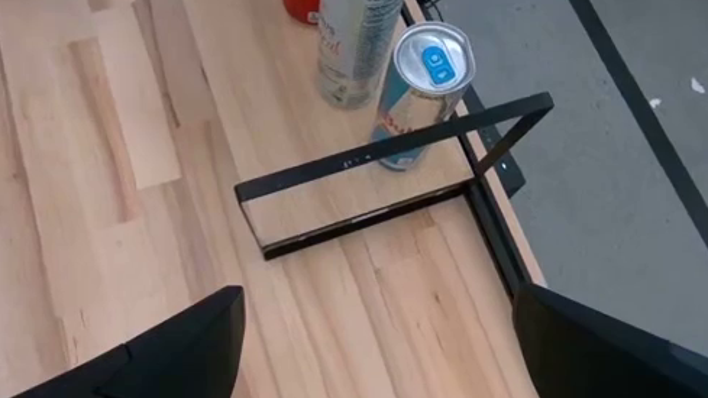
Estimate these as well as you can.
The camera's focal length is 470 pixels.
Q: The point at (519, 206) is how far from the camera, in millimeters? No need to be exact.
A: 1384 millimetres
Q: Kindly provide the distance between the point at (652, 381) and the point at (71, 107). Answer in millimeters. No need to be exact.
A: 512 millimetres
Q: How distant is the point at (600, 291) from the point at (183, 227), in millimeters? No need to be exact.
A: 1266 millimetres
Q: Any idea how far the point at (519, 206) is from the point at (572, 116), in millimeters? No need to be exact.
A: 364 millimetres
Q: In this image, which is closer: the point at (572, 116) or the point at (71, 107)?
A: the point at (71, 107)
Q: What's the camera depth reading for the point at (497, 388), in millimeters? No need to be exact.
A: 412 millimetres
